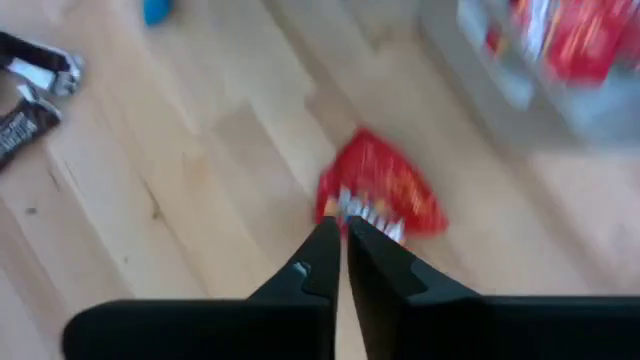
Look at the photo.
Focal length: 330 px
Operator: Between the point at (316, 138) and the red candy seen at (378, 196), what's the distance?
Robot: They're about 5.4 centimeters apart.
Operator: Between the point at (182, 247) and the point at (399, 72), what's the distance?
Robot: They're about 18.2 centimeters apart.
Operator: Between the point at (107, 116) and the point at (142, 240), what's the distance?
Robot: They're about 8.8 centimeters apart.
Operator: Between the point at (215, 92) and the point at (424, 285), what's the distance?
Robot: They're about 19.4 centimeters apart.
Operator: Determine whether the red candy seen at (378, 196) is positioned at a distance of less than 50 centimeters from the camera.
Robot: yes
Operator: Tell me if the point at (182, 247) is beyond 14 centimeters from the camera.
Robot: yes
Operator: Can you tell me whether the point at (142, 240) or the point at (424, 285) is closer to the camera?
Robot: The point at (424, 285) is closest.
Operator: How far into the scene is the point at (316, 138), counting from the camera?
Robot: Around 21.2 centimeters.
